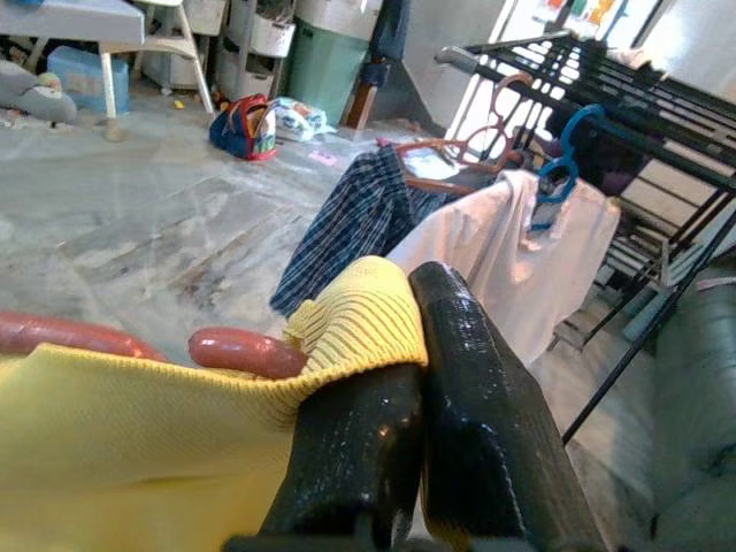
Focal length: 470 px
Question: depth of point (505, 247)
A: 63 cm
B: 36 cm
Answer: A

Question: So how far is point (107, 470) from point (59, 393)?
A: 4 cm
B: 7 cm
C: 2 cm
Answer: C

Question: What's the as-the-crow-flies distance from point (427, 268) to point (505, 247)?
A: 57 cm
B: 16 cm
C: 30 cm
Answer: A

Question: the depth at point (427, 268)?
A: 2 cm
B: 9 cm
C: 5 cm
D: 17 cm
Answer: B

